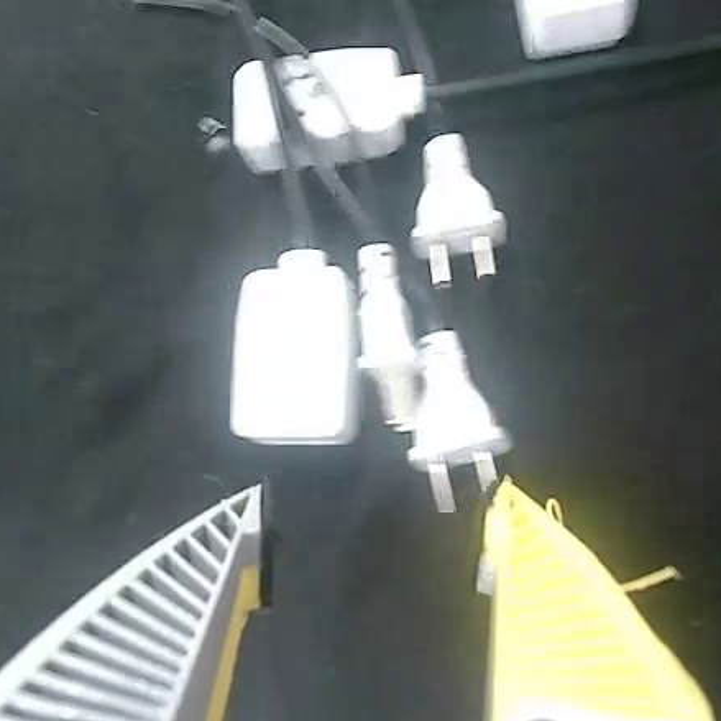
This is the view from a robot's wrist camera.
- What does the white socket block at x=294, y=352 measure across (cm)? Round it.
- Approx. 3 cm.
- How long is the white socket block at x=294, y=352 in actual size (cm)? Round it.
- Approx. 5 cm.
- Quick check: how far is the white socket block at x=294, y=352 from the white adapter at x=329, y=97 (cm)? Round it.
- Approx. 8 cm.
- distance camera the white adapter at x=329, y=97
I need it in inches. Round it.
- Approx. 9 in.
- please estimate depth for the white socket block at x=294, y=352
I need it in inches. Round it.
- Approx. 8 in.
